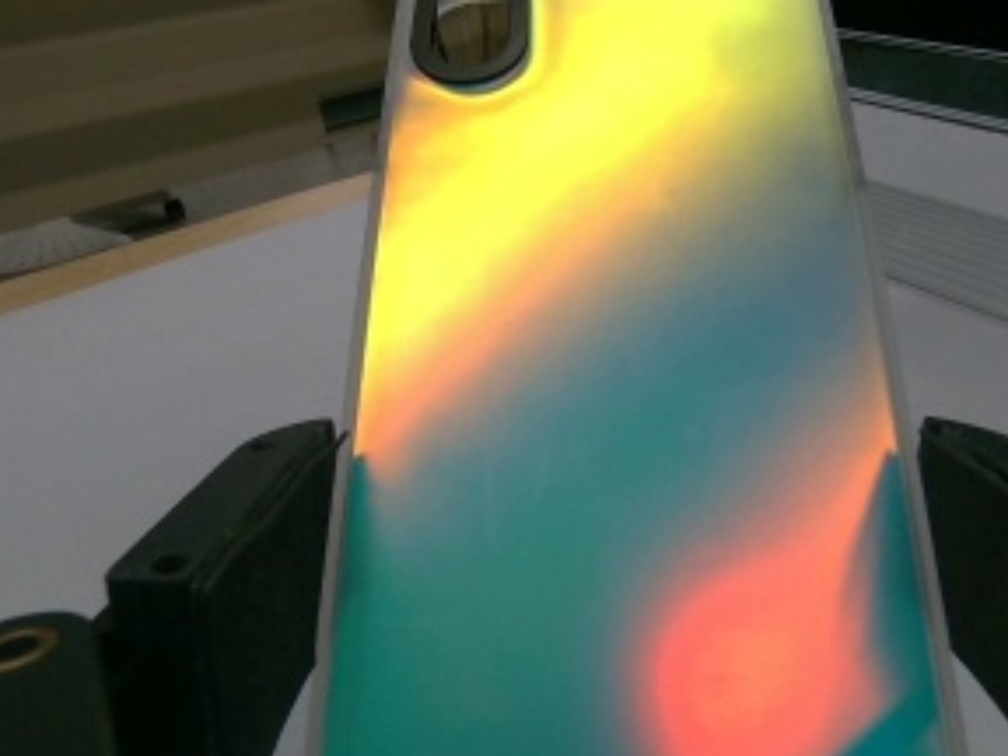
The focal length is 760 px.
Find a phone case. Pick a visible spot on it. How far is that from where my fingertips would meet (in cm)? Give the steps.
Where the fingertips would meet: at (608, 470), depth ≈ 11.4 cm
Phone case: at (638, 642), depth ≈ 8.1 cm
Forward = object depth - fingertip depth = 8.1 - 11.4 = -3.3 cm
Right of the fingertips ≈ 0.1 cm
Down from the fingertips ≈ 1.6 cm
Distance = √(forward² + right² + down²) = √((-3.3)² + 0.1² + 1.6²) = 3.7 cm
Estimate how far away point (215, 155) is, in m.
1.32
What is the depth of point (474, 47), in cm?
12.1
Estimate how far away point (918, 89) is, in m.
0.37
